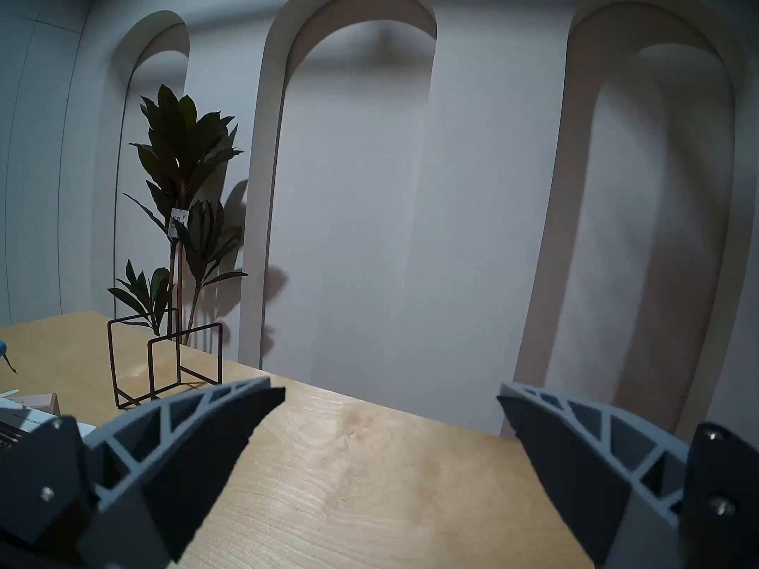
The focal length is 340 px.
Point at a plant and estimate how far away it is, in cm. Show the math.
Pixel: (147, 299)
Endpoints: (111, 287), (168, 303)
Apparent size = √((168 − 111)² + (303 − 287)²) = 59 px
Actual size ≈ 26.2 cm
Depth = focal length × actual size / apparent size = 340 × 26.2 / 59 = 151.0 cm
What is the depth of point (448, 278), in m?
1.350
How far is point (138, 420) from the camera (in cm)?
7.3
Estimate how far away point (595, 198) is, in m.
1.315
